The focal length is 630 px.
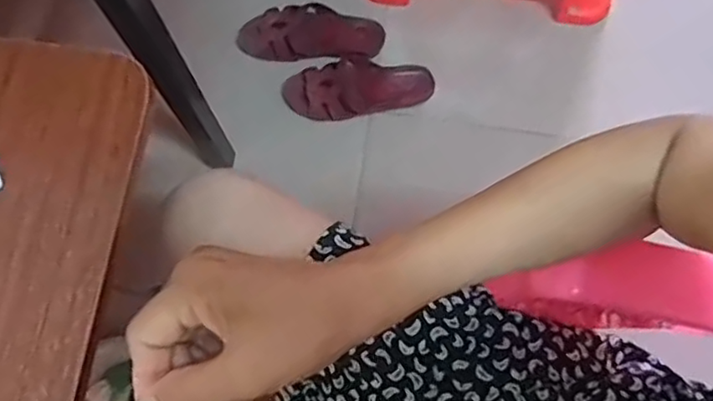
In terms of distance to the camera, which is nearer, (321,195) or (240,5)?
(321,195)

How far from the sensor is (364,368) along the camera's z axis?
45.7 centimetres

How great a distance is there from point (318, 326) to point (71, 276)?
0.169m

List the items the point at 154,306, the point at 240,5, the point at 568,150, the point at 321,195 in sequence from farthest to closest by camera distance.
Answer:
the point at 240,5 → the point at 321,195 → the point at 568,150 → the point at 154,306

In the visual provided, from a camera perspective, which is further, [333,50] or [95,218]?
[333,50]

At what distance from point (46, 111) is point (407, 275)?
24.9 cm

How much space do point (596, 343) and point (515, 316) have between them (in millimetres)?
65

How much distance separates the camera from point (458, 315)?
1.516 ft

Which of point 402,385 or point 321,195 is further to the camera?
point 321,195

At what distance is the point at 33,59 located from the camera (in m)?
0.405

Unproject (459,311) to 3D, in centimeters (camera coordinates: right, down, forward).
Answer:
(7.5, 8.1, 46.4)

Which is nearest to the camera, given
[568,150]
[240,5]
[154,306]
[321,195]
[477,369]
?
[154,306]

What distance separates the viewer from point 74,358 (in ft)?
1.186

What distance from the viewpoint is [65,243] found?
14.95 inches

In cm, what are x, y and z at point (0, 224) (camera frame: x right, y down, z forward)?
(-21.2, 1.4, 37.9)

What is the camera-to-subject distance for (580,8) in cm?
100.2

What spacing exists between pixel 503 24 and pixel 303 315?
87.2cm

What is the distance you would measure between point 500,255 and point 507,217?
0.021 meters

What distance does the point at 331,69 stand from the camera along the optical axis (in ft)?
3.053

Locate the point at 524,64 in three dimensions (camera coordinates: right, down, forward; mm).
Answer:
(288, -233, 1086)

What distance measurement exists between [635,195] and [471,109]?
792 mm

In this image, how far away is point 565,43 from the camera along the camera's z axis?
41.41 inches

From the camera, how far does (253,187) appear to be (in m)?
0.500
